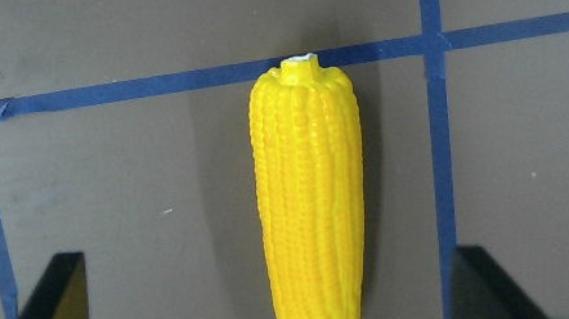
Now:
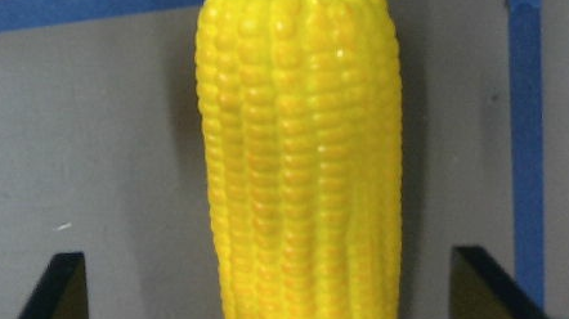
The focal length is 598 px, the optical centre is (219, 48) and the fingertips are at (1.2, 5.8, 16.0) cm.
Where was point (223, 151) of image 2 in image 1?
[266, 166]
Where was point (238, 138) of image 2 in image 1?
[275, 160]
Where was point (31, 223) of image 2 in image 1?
[148, 209]
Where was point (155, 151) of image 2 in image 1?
[221, 166]
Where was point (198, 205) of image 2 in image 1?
[247, 197]
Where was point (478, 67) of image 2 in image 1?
[410, 114]
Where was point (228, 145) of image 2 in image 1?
[269, 164]
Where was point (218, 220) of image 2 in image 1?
[263, 204]
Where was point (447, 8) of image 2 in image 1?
[390, 80]
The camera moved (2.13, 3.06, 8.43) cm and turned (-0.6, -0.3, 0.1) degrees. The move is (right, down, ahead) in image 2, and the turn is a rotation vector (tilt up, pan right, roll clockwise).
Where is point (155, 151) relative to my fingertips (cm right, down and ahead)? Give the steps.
In image 1: (221, 166)
Lens distortion: small
Without the rotation = (221, 166) rotated by (0.6, 0.3, -0.1) degrees = (224, 160)
Parallax in x = 224 - 155 = 69 px
Pixels from centre = 224 - 219 = 5 px
Depth = (focal length × move right - pixels from centre × move ahead) / parallax = (598 × 2.13 - 5 × 8.43) / 69 = (1273.74 - 42.15) / 69 = 1231.59 / 69 = 17.8 cm
Right of the camera = (x - centre x) × depth / focal length = (155 - 219) × 17.8 / 598 = -1.9 cm
Down from the camera = (y - centre y) × depth / focal length = (151 - 48) × 17.8 / 598 = 3.1 cm
Offset = (right, down, depth) - fingertips = (-1.9, 3.1, 17.8) - (1.2, 5.8, 16.0) = (-3.1, -2.7, 1.8) cm
Between the fingers? no
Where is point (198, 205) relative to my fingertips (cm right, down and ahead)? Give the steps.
In image 1: (247, 197)
Lens distortion: small
Without the rotation = (247, 197) rotated by (0.6, 0.3, -0.1) degrees = (250, 190)
Parallax in x = 250 - 198 = 52 px
Pixels from centre = 250 - 219 = 31 px
Depth = (focal length × move right - pixels from centre × move ahead) / parallax = (598 × 2.13 - 31 × 8.43) / 52 = (1273.74 - 261.33) / 52 = 1012.41 / 52 = 19.5 cm
Right of the camera = (x - centre x) × depth / focal length = (198 - 219) × 19.5 / 598 = -0.7 cm
Down from the camera = (y - centre y) × depth / focal length = (205 - 48) × 19.5 / 598 = 5.1 cm
Offset = (right, down, depth) - fingertips = (-0.7, 5.1, 19.5) - (1.2, 5.8, 16.0) = (-1.9, -0.7, 3.5) cm
Between the fingers? no
